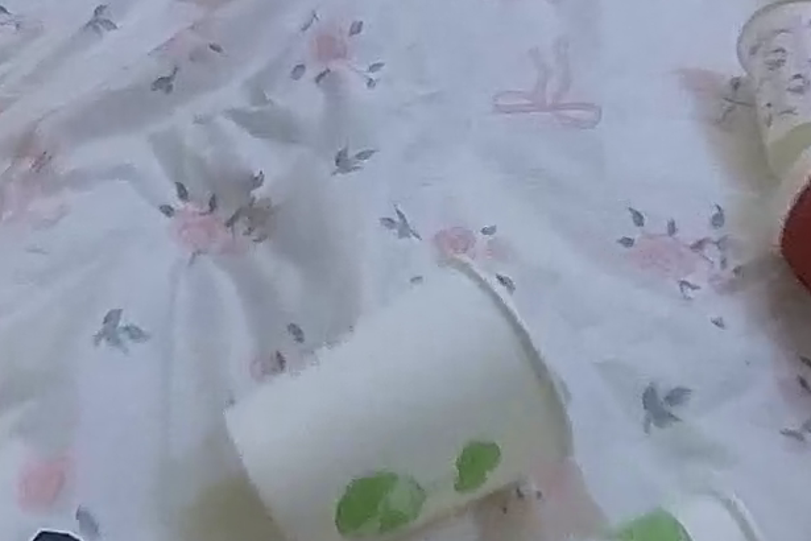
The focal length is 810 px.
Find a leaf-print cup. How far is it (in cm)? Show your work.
Position in the image: (434, 401)
Endpoints: (261, 499), (533, 346)
Apparent size = sqrt((533 - 261)^2 + (499 - 346)^2) = 312 px
Physical size: about 8.2 cm
Distance = focal length * physical size / apparent size = 810 * 8.2 / 312 = 21.3 cm
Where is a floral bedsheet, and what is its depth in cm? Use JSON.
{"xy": [354, 38], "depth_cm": 37.0}
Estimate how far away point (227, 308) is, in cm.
29.1
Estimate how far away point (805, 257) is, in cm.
29.6
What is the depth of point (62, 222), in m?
0.293
